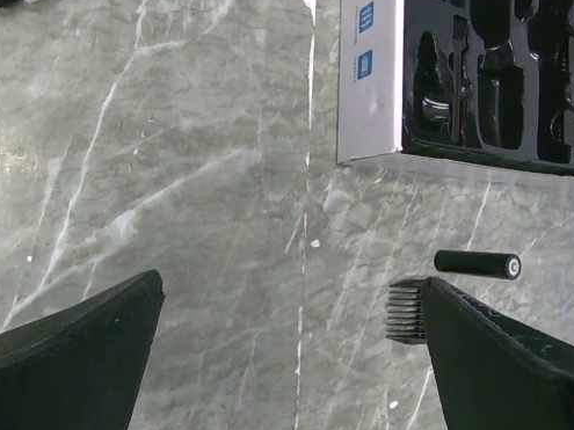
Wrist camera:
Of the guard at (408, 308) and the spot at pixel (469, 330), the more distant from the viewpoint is the guard at (408, 308).
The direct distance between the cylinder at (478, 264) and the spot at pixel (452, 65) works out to 13.9cm.
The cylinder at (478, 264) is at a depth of 32.0cm.
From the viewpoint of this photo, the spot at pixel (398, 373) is 33.7cm away.
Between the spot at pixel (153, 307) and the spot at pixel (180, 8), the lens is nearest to the spot at pixel (153, 307).
